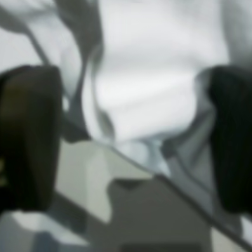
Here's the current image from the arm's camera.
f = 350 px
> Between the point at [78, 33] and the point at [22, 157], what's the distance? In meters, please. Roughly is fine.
roughly 0.05 meters
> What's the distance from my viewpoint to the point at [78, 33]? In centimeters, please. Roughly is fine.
roughly 12 centimeters
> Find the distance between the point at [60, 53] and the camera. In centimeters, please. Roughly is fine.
roughly 12 centimeters
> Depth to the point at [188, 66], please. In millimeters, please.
roughly 109 millimeters
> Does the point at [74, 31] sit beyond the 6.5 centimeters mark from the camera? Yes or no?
yes
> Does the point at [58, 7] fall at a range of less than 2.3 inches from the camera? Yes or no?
no
